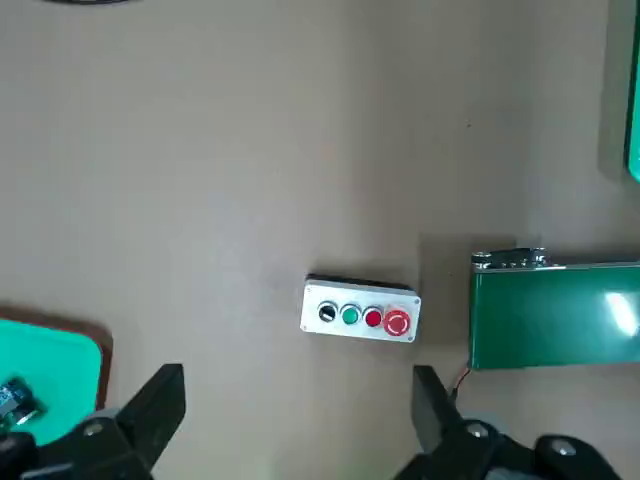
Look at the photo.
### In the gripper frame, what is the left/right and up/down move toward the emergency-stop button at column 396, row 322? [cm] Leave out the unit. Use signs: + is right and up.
(10.7, -10.7)

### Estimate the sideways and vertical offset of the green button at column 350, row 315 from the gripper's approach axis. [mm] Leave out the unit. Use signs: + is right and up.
(43, -99)

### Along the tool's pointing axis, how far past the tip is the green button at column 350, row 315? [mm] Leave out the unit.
390

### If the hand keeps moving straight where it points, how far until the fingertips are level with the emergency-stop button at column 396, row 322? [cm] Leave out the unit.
38.4

